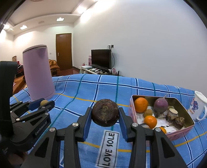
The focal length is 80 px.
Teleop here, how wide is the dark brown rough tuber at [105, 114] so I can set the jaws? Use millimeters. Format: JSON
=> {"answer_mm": 38}
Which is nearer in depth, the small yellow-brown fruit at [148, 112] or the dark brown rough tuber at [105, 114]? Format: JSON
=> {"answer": "dark brown rough tuber"}
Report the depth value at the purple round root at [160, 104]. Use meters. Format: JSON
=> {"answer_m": 0.196}
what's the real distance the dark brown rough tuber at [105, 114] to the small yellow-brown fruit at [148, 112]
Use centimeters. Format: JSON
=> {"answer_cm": 15.9}
